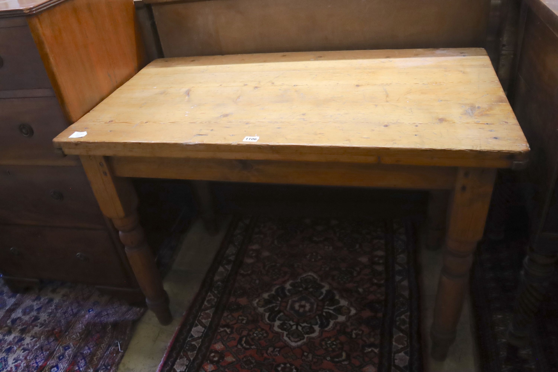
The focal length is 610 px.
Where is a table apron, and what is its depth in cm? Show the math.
Position in the image: (288, 173)
Edge pixels: (107, 159), (456, 176)
Size in the image = √((456 - 107)² + (176 - 159)²) = 349 px
Real size ≈ 95.8 cm
Distance = focal length × real size / size in the image = 610 × 95.8 / 349 = 167.4 cm
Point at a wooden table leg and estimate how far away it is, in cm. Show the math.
Position in the image: (460, 251)
Edge pixels: (437, 358), (477, 168)
Size in the image = √((477 - 437)² + (358 - 168)²) = 194 px
Real size ≈ 54.1 cm
Distance = focal length × real size / size in the image = 610 × 54.1 / 194 = 170.1 cm
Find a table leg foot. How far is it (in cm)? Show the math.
Position in the image: (144, 266)
Edge pixels: (124, 217), (167, 323)
Size in the image = √((167 - 124)² + (323 - 217)²) = 114 px
Real size ≈ 38.3 cm
Distance = focal length × real size / size in the image = 610 × 38.3 / 114 = 204.9 cm
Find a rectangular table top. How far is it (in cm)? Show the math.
Position in the image: (312, 109)
Edge pixels: (54, 142), (509, 109)
Size in the image = √((509 - 54)² + (142 - 109)²) = 456 px
Real size ≈ 128.3 cm
Distance = focal length × real size / size in the image = 610 × 128.3 / 456 = 171.6 cm
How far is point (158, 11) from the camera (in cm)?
224.2
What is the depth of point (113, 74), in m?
2.049
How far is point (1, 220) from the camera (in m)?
2.194
